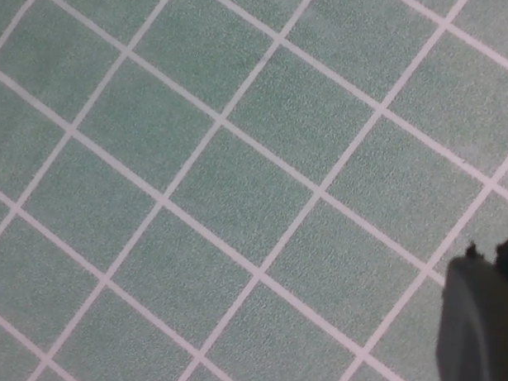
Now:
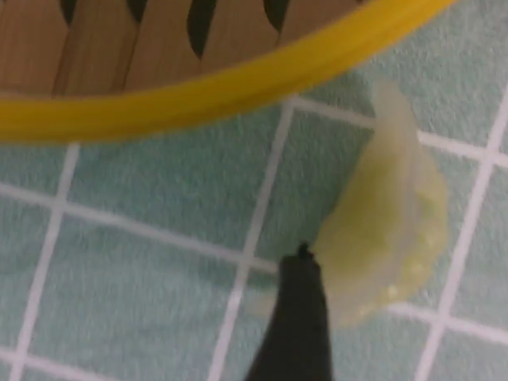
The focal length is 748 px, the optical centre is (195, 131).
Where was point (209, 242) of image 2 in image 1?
out of view
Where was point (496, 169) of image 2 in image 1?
out of view
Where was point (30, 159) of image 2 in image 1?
out of view
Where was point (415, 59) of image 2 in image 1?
out of view
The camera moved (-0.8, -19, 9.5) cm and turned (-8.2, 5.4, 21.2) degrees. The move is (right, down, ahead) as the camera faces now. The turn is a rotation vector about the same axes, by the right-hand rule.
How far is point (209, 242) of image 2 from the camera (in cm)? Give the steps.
Match in image 1: out of view, so can't triangulate
Estimated depth ≈ 18.3 cm
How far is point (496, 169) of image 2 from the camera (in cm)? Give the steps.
Match in image 1: out of view, so can't triangulate
Estimated depth ≈ 17.7 cm
